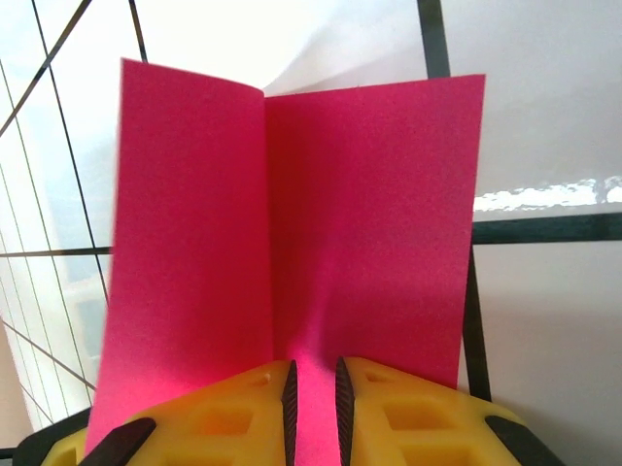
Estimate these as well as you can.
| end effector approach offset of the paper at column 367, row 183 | 0.6 centimetres |
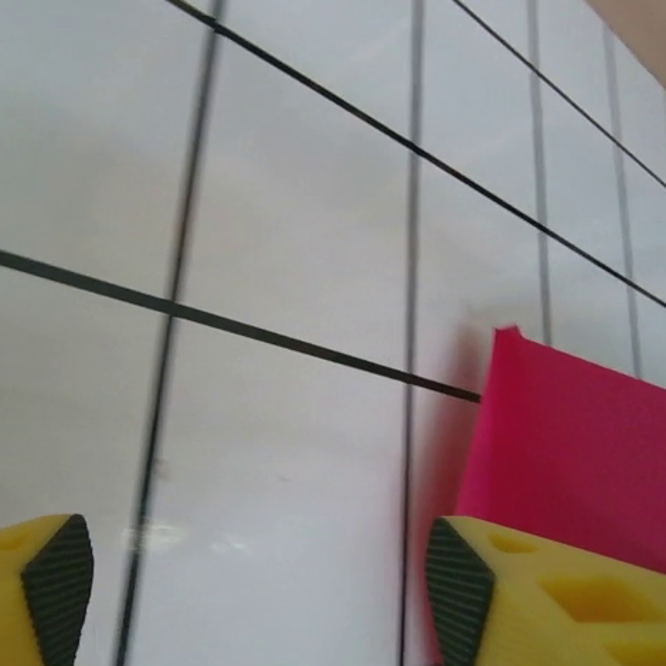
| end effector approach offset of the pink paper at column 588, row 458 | 9.8 centimetres |
